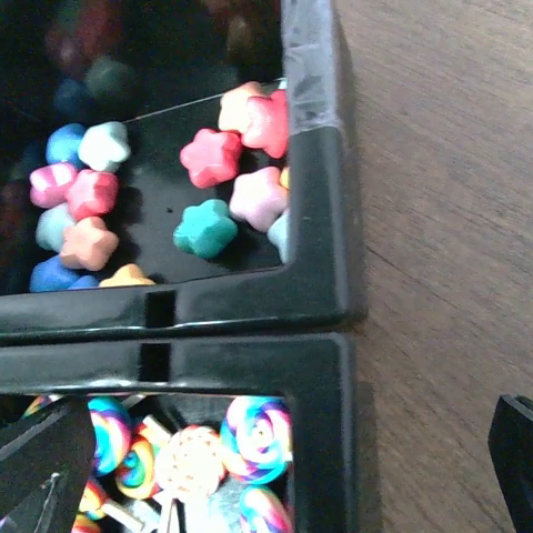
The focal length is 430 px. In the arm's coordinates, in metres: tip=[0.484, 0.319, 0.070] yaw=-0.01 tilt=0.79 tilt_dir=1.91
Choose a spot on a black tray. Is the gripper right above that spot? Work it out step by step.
Black tray: at (243, 291)
Spot straight below the gripper: (341, 414)
Gap right in the image ~ 0.002 m
Gap up in the image ~ 0.022 m
Image right, in the arm's axes = (cos(yaw), sin(yaw)) = (cos(-0.01), sin(-0.01)) = (1.000, -0.010)
Image up, in the arm's axes = (-sin(yaw), cos(yaw)) = (0.010, 1.000)
Move = gap right * image right + gap up * image up = 0.002 * (1.000, -0.010) + 0.022 * (0.010, 1.000) = (0.002, 0.022) m
Goal = tip + move = (0.484, 0.319) + (0.002, 0.022) = (0.486, 0.341) m
Length of the move = sqrt(0.002**2 + 0.022**2) = 0.022 m
Lined up (within 0.02 m)? 0.022 >= 0.02, so no
